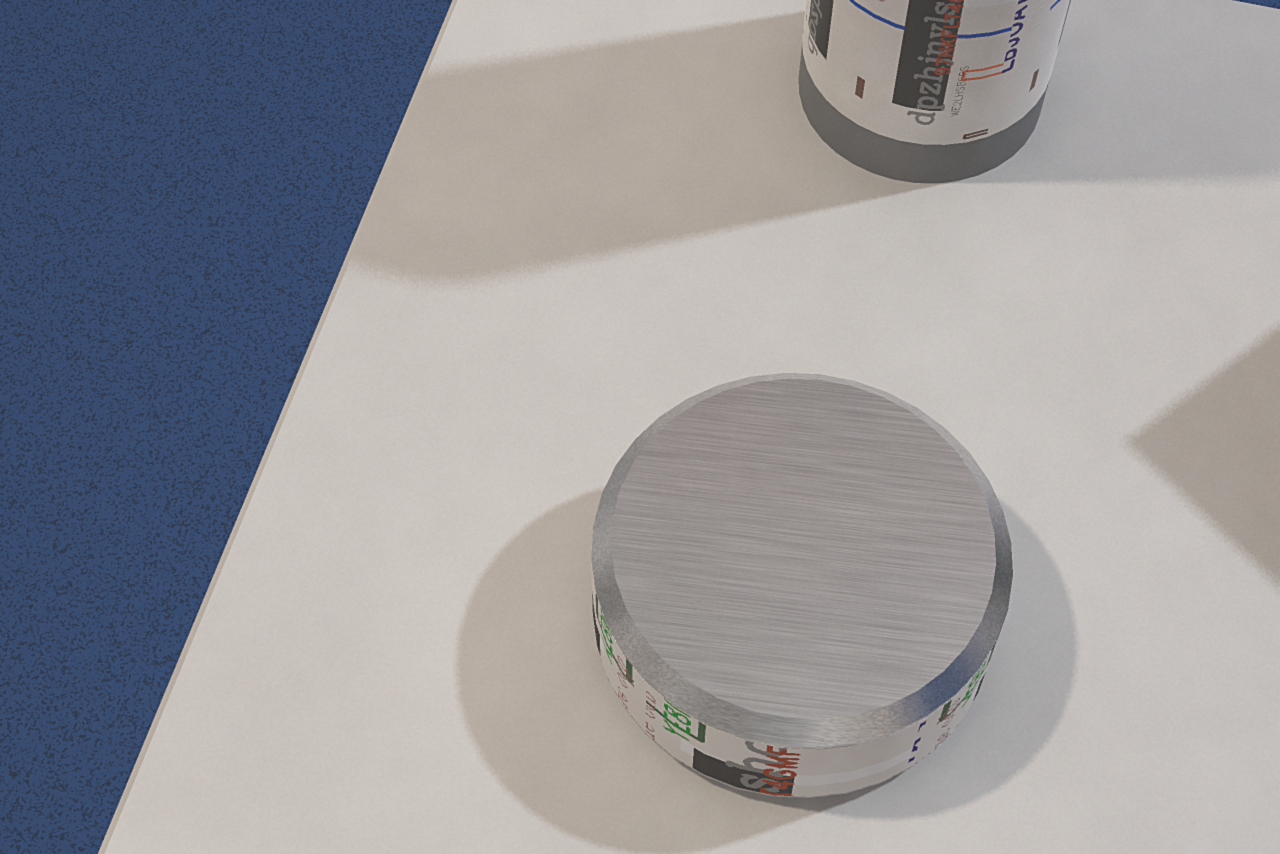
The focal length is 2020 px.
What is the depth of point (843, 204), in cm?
49.2
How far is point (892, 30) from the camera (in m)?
0.454
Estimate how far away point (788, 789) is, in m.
0.405
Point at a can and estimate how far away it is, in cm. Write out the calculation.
Pixel: (798, 583)
Edges: (802, 374), (802, 797)
Apparent size = 797 - 374 = 423 px
Physical size ~ 8.7 cm
Distance from the camera = focal length * physical size / apparent size = 2020 * 8.7 / 423 = 41.5 cm
